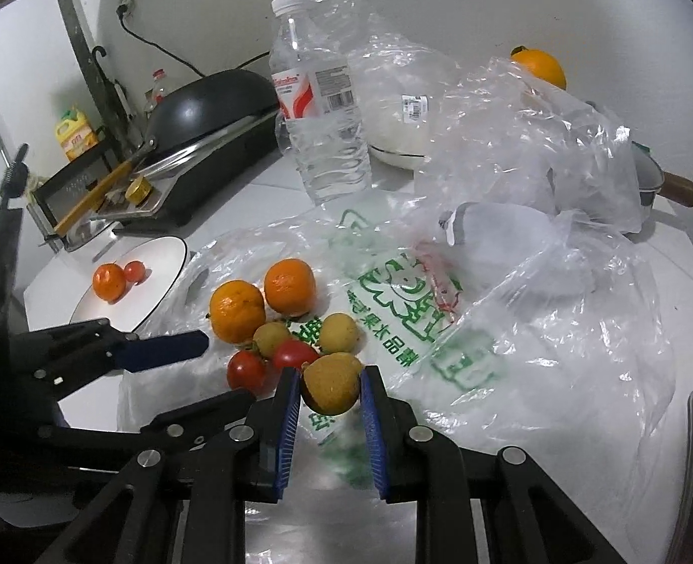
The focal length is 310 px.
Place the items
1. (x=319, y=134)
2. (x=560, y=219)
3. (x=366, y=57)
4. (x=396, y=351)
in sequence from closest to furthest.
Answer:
(x=560, y=219), (x=396, y=351), (x=319, y=134), (x=366, y=57)

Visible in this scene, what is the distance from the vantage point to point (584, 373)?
0.126 m

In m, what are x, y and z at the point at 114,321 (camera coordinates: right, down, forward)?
(-0.255, 0.041, 0.270)

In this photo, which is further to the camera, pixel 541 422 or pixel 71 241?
pixel 71 241

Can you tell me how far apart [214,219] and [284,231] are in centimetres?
20.1

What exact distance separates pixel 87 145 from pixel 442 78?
1.185 meters

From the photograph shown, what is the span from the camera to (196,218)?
410 millimetres

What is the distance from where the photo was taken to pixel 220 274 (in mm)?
227

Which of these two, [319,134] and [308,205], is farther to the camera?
[308,205]

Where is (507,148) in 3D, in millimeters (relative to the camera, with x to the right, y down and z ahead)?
(95, -79, 152)

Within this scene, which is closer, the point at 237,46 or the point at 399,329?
the point at 399,329

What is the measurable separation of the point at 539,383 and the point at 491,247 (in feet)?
0.263

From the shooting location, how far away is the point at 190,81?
669mm

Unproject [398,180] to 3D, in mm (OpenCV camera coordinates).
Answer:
(62, -118, 346)

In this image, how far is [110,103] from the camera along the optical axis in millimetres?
763

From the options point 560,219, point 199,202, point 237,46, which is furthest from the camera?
point 237,46

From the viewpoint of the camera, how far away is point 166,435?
0.098m

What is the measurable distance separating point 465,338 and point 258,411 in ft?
0.424

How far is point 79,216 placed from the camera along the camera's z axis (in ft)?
1.226

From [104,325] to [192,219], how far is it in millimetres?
304

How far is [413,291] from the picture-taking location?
0.218 metres

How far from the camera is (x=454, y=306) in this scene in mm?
182

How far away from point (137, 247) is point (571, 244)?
43.3 centimetres
